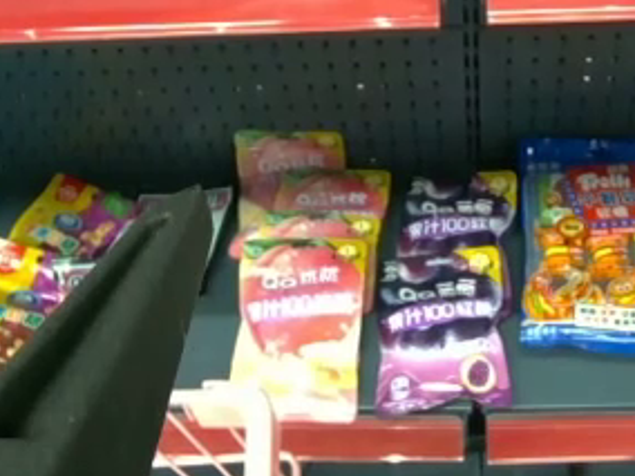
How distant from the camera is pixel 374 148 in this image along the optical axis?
0.751 m

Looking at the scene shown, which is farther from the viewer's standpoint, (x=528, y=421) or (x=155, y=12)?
(x=528, y=421)

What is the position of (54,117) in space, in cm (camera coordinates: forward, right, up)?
(77.0, -25.2, 11.8)

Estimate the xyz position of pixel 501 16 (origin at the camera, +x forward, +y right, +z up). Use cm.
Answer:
(27.4, 7.2, 8.6)

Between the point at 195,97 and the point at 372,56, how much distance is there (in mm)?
179

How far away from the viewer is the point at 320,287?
0.633m

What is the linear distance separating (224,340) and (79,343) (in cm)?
57.2

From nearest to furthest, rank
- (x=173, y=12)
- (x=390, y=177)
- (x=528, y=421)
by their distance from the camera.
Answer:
(x=173, y=12) → (x=528, y=421) → (x=390, y=177)

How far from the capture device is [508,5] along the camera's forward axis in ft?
0.888

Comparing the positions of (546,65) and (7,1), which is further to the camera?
(546,65)

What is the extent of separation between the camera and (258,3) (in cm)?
29.2

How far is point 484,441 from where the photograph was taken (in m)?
0.575

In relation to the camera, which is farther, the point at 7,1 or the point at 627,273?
the point at 627,273

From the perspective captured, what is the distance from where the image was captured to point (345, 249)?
654mm

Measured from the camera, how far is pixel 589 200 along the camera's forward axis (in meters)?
0.637

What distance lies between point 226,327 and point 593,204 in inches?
13.72

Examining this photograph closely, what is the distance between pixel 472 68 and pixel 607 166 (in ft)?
0.517

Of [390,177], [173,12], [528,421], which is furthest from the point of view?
[390,177]

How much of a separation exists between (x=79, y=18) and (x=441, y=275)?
1.344ft

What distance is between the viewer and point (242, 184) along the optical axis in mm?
762

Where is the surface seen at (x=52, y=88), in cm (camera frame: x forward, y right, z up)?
(74.3, -24.5, 14.1)

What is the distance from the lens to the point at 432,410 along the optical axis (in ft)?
1.858

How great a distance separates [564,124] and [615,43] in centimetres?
9.9
